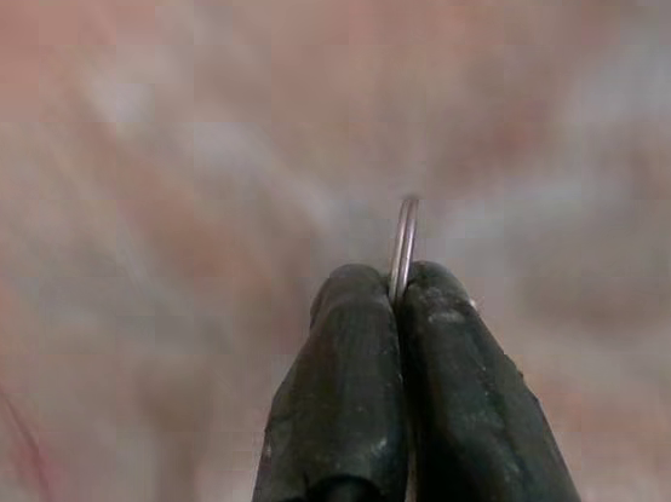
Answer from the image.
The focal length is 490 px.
depth of point 625,92 (millimeters): 116
depth offset point 150,408 relative to point 263,475 (millimeters): 110
point 638,348 z distance from camera (millimeters): 177
true distance point 150,408 to point 38,294 (millimeters): 57
camera depth of point 38,294 (millimeters): 137
distance camera to point 286,276 (millimeters): 139
point 321,240 distance from lens (millimeters): 132
real distance point 638,348 to point 286,276 (millimeters): 134
